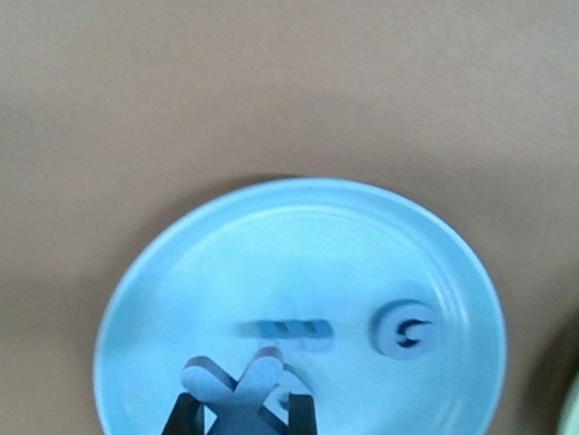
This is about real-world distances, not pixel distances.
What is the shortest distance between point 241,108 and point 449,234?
110 millimetres

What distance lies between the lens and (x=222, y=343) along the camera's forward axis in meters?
0.265

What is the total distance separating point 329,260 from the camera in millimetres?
261

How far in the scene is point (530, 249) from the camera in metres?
0.277

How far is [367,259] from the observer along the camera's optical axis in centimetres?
26.3

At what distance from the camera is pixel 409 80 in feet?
0.818

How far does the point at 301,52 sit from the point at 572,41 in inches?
5.04

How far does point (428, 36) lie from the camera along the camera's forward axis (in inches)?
9.66

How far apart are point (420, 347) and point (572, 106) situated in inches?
5.49

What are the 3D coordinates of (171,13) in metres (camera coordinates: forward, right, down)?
(0.230, -0.051, -0.087)

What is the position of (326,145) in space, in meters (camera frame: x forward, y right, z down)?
(0.252, 0.017, -0.033)

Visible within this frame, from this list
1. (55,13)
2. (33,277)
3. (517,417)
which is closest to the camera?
(55,13)

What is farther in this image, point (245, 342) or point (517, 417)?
point (517, 417)

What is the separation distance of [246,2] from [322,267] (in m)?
0.126

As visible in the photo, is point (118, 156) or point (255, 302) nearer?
point (118, 156)

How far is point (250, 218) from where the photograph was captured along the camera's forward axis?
247 mm

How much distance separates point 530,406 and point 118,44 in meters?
0.287

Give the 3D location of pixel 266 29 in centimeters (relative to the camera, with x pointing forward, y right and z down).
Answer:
(23.6, -1.0, -8.2)

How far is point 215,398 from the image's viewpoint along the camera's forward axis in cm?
14.2

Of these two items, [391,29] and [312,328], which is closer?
[391,29]

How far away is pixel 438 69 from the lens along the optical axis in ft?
0.819

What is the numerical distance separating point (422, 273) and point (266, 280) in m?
0.078

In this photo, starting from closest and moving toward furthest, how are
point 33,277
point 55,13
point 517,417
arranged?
1. point 55,13
2. point 33,277
3. point 517,417
